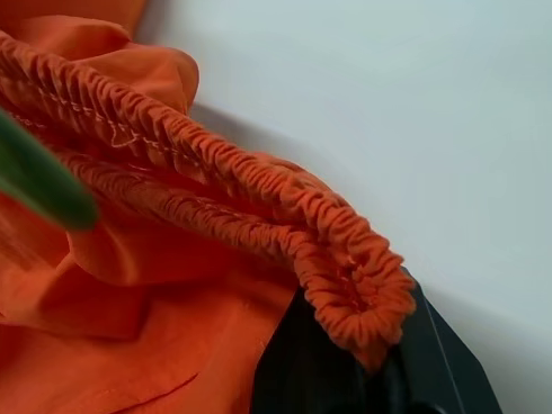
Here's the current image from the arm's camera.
Let me know whether the point at column 73, row 322 is farther from the camera than 0.08 meters.
Answer: yes
Would the elastic at column 337, row 267 be more than 0.14 meters from the camera in this shot?
Answer: no
How far is the point at column 154, row 322 from where the picture was taken? Tell me briefly.
Answer: Depth: 0.118 meters.
What distance separates the point at column 54, row 304 from the camera? Tell me briefly.
Answer: I'd say 0.119 meters.
